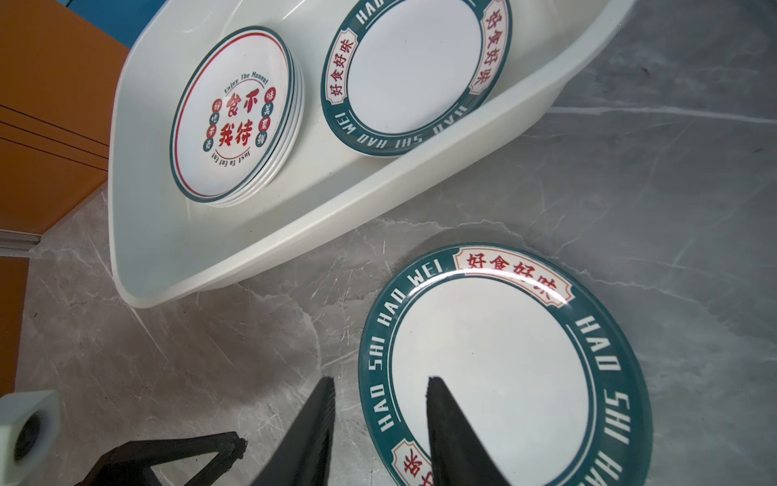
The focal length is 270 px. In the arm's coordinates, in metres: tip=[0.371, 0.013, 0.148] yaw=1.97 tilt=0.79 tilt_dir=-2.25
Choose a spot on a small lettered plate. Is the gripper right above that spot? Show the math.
Small lettered plate: pixel (481, 316)
Spot straight below the gripper: (449, 339)
Error right in the picture ~ 0.024 m
Error up in the picture ~ 0.017 m
Picture right, in the arm's axes = (cos(yaw), sin(yaw)) = (cos(1.97), sin(1.97)) = (-0.389, 0.921)
Picture up, in the arm's axes = (-sin(yaw), cos(yaw)) = (-0.921, -0.389)
Move = error right * picture right + error up * picture up = 0.024 * (-0.389, 0.921) + 0.017 * (-0.921, -0.389) = (-0.025, 0.015) m
Target = tip + move = (0.371, 0.013) + (-0.025, 0.015) = (0.346, 0.028) m
Distance to move = sqrt((-0.025)**2 + 0.015**2) = 0.029 m
Lined up (within 0.02 m)? 0.029 >= 0.02, so no
